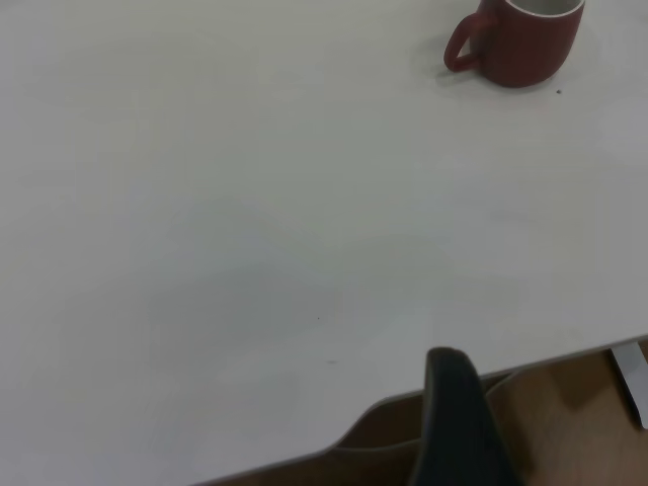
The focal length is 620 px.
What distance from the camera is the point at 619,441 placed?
124.7 centimetres

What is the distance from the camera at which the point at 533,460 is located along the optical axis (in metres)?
1.232

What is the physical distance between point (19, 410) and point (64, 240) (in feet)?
0.442

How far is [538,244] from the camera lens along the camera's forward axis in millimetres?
514

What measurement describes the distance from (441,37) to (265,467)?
434 millimetres

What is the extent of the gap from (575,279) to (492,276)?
0.066 m

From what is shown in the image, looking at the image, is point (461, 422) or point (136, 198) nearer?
point (461, 422)

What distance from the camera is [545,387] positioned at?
4.210 feet

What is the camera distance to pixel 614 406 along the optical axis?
127.4 centimetres

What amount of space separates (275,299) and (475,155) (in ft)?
0.729

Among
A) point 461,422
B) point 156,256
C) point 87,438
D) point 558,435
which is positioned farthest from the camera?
point 558,435

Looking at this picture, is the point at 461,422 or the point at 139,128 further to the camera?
the point at 139,128

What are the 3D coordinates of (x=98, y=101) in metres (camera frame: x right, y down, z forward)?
(-0.209, -0.134, 0.564)

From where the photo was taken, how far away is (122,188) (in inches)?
20.58

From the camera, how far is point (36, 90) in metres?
0.568

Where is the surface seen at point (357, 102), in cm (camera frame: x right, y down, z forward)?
(2.5, -13.7, 57.5)

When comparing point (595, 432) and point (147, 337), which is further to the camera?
point (595, 432)

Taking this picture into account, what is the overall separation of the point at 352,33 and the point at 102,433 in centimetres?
42.6

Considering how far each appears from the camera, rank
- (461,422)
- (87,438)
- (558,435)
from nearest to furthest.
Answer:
(461,422) < (87,438) < (558,435)

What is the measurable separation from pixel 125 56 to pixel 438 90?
298mm

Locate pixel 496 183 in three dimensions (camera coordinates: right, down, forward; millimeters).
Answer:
(144, -58, 540)

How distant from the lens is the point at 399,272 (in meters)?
0.496

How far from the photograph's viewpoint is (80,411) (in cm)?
43.9
